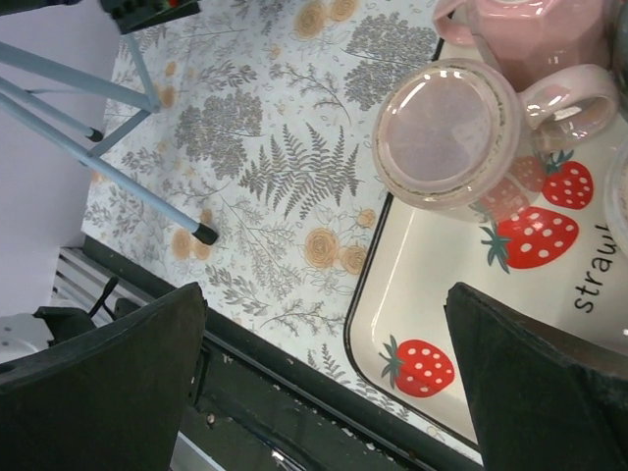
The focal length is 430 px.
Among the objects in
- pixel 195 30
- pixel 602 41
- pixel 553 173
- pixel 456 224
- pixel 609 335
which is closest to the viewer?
pixel 602 41

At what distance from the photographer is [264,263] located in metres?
0.459

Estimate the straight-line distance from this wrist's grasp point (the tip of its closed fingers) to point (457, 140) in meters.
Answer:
0.127

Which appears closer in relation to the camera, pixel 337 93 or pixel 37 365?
pixel 37 365

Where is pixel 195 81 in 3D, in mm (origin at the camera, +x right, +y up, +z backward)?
(-151, 196, -547)

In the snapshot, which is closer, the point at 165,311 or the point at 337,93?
the point at 165,311

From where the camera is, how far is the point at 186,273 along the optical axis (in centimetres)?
53.3

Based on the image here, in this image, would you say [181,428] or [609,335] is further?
[181,428]

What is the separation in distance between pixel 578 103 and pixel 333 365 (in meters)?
0.290

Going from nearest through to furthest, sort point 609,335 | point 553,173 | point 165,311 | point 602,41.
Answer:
point 165,311, point 602,41, point 609,335, point 553,173

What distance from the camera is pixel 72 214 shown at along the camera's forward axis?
731 mm

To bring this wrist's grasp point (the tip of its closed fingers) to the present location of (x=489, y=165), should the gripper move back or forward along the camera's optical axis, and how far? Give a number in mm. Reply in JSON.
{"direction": "forward", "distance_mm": 66}

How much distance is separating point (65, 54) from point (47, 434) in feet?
2.436

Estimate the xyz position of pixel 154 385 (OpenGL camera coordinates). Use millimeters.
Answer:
(-40, -38, -108)

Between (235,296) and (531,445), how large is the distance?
0.417m

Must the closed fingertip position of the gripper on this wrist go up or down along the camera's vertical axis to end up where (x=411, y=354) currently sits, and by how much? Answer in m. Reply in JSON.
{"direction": "down", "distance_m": 0.080}

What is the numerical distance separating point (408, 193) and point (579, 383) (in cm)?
17.6

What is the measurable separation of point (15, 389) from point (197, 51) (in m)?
0.559

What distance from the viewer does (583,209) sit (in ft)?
0.935

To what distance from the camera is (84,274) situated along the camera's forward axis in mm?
681

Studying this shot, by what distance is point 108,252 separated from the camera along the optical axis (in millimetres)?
655

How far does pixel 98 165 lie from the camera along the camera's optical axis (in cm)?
42.7

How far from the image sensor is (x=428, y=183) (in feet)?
0.759

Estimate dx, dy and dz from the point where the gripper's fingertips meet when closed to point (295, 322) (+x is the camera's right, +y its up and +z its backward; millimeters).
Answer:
(-22, -68, -280)

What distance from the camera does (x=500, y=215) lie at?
29.9 cm

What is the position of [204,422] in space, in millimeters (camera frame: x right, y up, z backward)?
(-127, -218, -493)

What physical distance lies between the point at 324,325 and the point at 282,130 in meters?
0.208
